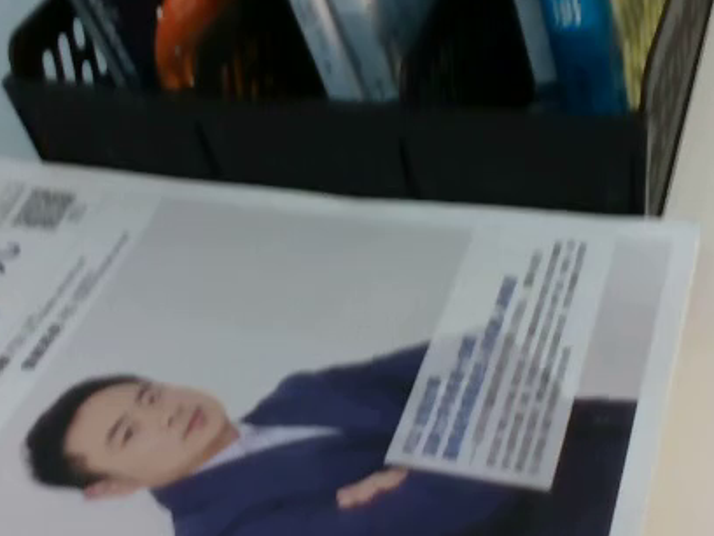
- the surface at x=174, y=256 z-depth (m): 0.409
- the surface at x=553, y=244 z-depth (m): 0.373
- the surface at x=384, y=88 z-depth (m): 0.442
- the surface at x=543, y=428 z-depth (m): 0.317
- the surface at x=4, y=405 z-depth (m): 0.366
